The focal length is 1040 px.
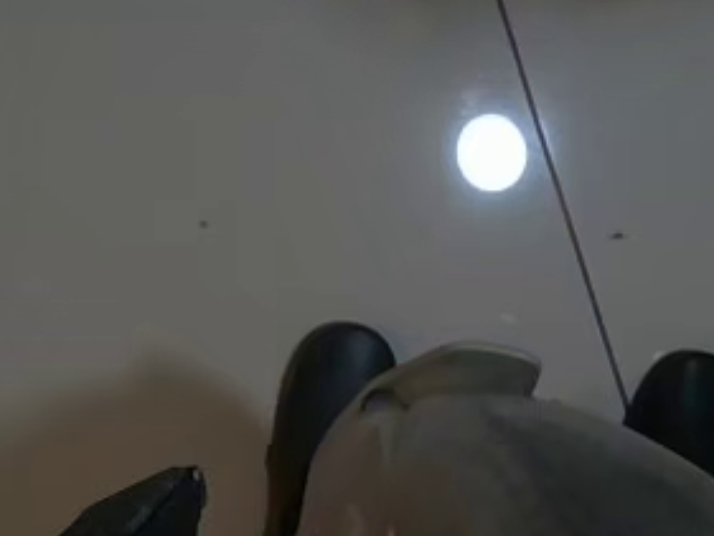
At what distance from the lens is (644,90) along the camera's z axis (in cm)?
61.1

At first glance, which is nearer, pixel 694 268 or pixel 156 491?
pixel 156 491

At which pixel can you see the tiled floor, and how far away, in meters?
(8,179), 0.589 meters

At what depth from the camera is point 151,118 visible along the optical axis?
1.957 ft

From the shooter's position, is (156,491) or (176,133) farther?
(176,133)

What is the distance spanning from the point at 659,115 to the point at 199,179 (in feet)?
0.882

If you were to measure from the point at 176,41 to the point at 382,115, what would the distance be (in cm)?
11.8

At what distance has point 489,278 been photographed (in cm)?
61.9

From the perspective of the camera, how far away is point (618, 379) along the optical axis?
2.047ft

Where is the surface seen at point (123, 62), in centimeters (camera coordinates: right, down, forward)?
(-12.5, -11.0, 59.1)

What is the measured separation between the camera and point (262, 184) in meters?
0.601

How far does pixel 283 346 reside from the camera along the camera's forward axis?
1.975ft

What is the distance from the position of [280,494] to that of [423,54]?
10.35 inches

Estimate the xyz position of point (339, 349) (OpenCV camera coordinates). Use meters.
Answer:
(-0.009, 0.047, 0.593)

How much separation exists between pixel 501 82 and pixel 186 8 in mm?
178

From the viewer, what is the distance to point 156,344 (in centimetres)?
59.4

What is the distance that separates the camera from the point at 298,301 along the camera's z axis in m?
0.603
